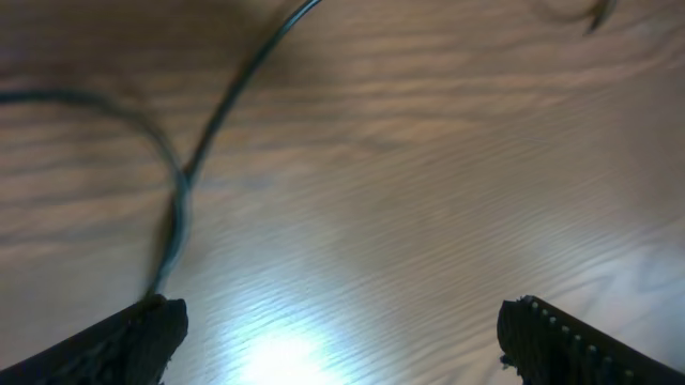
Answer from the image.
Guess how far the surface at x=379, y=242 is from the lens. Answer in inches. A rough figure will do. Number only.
9
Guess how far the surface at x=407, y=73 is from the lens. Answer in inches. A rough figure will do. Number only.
9
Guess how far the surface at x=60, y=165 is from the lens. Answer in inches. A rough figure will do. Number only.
7
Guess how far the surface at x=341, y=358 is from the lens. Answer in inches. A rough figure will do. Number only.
9
